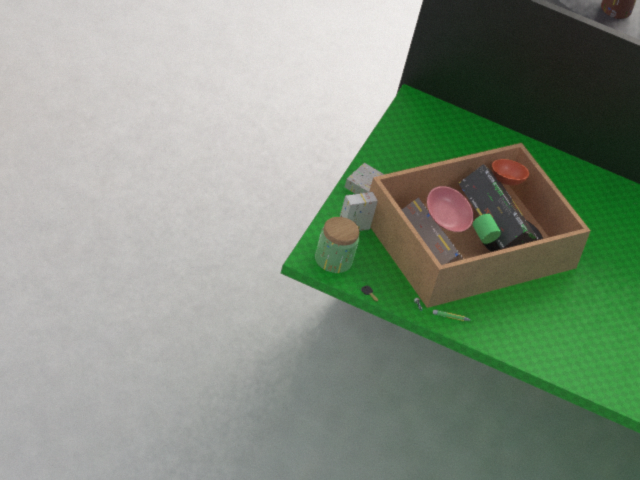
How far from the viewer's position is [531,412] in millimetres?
5923

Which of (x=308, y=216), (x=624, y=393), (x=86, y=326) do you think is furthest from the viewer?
(x=308, y=216)

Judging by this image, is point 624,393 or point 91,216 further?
point 91,216

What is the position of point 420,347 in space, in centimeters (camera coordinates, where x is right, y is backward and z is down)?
(26.3, -601.4, 28.1)

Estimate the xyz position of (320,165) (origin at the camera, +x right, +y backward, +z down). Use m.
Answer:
(0.001, -6.446, -0.209)

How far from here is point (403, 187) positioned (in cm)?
519.3

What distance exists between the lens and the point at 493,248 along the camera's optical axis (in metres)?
5.203

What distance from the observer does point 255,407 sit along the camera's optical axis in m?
5.756

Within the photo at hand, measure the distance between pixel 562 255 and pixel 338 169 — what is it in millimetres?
1402

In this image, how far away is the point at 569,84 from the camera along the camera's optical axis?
17.646 ft

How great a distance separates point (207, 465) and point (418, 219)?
2.962 feet

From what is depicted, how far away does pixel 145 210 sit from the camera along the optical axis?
618.4cm

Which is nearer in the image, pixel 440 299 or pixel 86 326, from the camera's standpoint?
pixel 440 299

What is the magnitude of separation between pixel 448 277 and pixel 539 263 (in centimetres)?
25.3

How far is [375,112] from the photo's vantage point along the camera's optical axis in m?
6.653

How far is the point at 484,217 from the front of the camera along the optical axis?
5.123 meters

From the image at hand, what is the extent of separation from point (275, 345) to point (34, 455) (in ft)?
2.432
